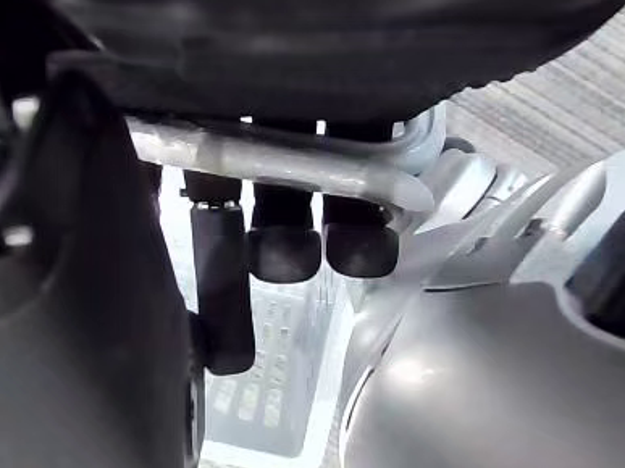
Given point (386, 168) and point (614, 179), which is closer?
point (386, 168)

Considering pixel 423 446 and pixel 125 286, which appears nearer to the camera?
pixel 125 286

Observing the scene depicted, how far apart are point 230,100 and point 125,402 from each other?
44 millimetres

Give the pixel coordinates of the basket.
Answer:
(260, 392)

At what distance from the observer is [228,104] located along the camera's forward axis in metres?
0.071

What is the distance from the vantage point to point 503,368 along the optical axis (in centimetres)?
10.6

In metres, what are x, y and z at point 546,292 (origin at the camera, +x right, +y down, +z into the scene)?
(0.053, 0.013, 0.115)

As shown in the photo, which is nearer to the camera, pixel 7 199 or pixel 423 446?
pixel 7 199

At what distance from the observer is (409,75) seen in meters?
0.062

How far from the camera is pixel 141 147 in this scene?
0.088 meters

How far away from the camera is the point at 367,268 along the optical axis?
125 millimetres

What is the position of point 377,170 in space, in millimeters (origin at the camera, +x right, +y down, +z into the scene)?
(13, -13, 98)

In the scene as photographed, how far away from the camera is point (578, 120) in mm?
615

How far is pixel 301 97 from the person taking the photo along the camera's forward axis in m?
0.069

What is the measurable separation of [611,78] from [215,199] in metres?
0.653

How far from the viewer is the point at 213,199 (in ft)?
0.383

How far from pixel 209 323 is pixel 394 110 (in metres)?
0.075
